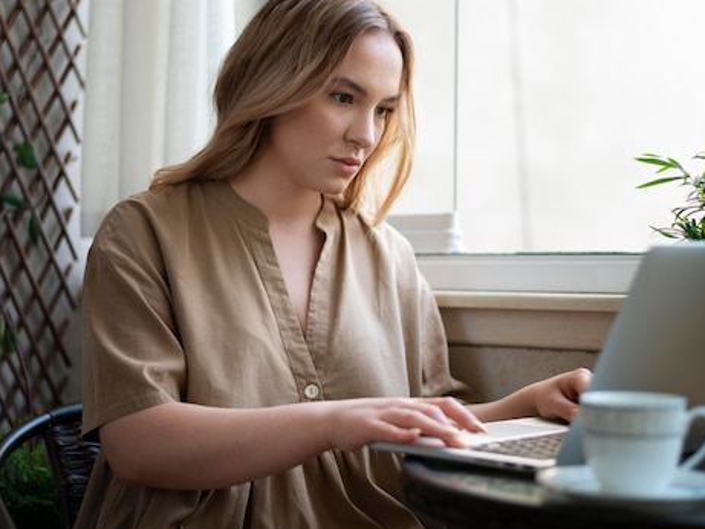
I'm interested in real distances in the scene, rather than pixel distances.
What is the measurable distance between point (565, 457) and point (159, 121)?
156 centimetres

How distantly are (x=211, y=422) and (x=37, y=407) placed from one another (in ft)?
4.56

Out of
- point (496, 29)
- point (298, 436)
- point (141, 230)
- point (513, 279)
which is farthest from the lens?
point (496, 29)

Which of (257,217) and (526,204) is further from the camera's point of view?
(526,204)

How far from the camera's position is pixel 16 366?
8.64ft

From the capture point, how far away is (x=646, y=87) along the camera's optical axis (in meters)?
2.13

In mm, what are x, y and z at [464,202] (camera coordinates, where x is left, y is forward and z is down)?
(-224, 2356, -124)

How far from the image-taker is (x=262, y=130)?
1.69m

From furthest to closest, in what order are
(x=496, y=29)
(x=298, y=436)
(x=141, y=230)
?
1. (x=496, y=29)
2. (x=141, y=230)
3. (x=298, y=436)

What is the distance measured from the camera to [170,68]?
2328 millimetres

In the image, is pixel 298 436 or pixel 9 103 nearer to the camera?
pixel 298 436

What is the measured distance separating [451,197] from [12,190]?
40.4 inches

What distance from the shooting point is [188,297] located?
5.06 feet

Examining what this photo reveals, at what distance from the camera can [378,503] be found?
1.62 meters

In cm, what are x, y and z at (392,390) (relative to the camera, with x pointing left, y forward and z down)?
(-6, 171, 18)

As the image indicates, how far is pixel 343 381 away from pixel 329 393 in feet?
0.09

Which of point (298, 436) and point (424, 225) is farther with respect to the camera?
point (424, 225)

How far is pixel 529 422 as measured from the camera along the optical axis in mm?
1420

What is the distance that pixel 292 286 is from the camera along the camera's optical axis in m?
1.67

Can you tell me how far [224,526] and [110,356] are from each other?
10.2 inches

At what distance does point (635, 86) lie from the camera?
7.04 ft

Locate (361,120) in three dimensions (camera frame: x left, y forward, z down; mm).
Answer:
(-13, 1615, -198)

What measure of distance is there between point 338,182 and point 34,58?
4.28 ft
